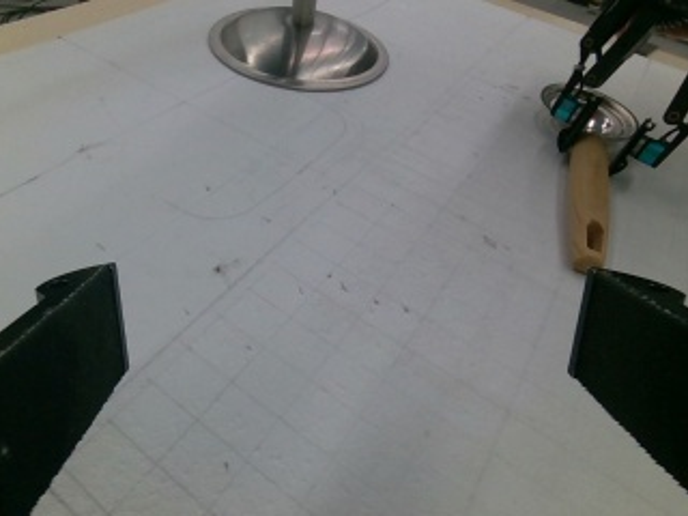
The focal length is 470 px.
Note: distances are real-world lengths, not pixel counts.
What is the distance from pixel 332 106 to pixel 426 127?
0.069 meters

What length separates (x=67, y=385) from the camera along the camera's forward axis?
0.071 metres

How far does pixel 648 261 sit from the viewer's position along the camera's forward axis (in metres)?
0.282

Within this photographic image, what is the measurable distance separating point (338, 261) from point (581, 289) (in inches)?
5.00

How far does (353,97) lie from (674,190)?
23.2cm

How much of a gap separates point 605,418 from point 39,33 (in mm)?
433

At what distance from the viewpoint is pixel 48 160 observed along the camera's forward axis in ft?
0.793

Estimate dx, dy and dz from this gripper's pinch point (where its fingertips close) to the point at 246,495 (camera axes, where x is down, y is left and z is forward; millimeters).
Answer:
(72, 32, 39)

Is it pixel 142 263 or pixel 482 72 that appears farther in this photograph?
pixel 482 72

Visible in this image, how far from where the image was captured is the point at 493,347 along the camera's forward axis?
0.216m

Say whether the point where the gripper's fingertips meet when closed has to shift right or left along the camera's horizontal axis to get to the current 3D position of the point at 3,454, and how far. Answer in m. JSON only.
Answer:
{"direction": "left", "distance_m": 0.043}

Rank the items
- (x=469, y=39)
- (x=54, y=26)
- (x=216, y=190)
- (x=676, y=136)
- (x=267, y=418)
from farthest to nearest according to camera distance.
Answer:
1. (x=469, y=39)
2. (x=54, y=26)
3. (x=676, y=136)
4. (x=216, y=190)
5. (x=267, y=418)

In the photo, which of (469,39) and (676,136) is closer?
(676,136)

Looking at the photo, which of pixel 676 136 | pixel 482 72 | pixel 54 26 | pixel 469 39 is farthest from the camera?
pixel 469 39

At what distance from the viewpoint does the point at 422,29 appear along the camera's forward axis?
0.465 meters

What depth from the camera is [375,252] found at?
24.3cm

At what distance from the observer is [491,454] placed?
18.1 centimetres

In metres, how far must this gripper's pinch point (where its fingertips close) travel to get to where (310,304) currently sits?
0.100

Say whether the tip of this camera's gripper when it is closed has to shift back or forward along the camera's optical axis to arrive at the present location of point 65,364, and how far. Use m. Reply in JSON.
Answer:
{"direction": "back", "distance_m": 0.043}

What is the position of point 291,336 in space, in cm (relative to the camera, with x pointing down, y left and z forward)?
(3.4, 2.3, 19.8)

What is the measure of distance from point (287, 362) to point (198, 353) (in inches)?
1.41

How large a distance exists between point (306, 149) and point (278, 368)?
155 millimetres

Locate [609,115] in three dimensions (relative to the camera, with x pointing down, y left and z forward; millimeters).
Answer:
(-104, -191, 355)

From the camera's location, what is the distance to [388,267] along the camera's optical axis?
0.237m

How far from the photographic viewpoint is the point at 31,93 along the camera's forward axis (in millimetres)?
279

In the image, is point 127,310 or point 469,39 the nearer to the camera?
point 127,310

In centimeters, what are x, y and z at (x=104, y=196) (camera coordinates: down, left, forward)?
(-3.2, 12.4, 23.1)
